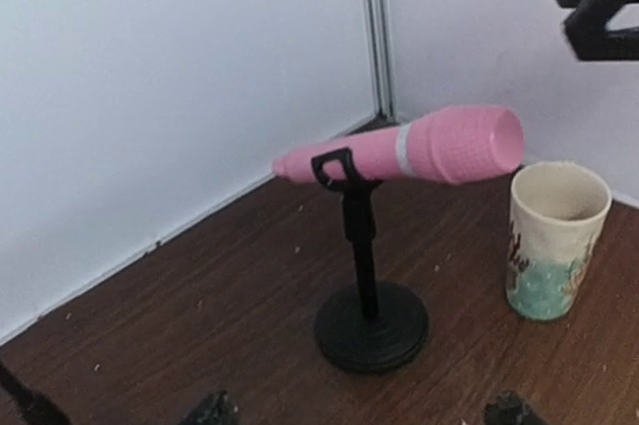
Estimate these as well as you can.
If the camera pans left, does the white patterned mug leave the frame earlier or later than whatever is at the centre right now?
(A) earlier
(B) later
A
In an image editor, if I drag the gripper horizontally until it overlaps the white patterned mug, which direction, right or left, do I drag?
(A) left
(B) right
B
